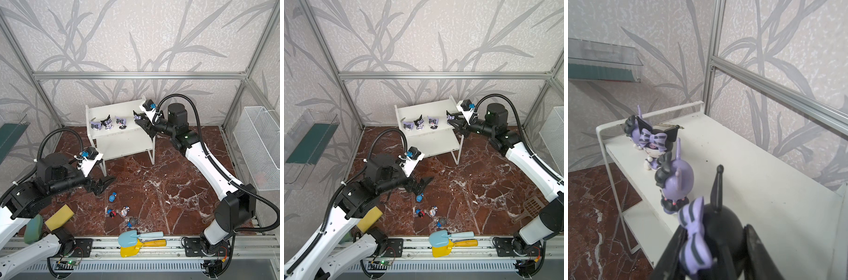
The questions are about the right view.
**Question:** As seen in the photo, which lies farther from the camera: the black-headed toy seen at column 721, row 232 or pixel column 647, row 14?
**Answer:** Pixel column 647, row 14, I'd say.

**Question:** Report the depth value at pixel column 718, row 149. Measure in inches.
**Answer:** Depth: 10.2 inches.

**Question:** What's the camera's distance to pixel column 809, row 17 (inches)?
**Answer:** Its depth is about 14.5 inches.

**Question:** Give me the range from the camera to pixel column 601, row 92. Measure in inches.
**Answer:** Roughly 22.7 inches from the viewpoint.

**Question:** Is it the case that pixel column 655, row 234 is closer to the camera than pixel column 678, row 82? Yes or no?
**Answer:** Yes.

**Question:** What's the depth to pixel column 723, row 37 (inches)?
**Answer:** Close to 24.5 inches.

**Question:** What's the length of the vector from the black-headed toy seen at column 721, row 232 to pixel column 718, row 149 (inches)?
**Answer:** Somewhere around 7.3 inches.

